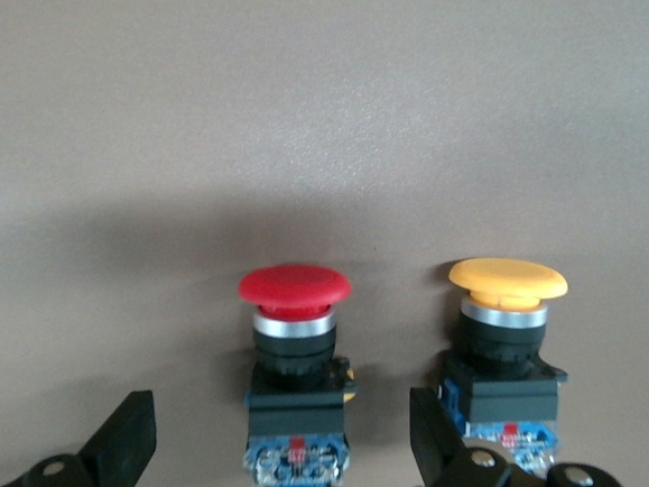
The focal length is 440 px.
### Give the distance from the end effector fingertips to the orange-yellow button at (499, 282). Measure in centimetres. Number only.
8.9

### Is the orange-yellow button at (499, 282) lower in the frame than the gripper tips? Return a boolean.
false

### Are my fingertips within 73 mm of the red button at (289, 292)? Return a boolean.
true

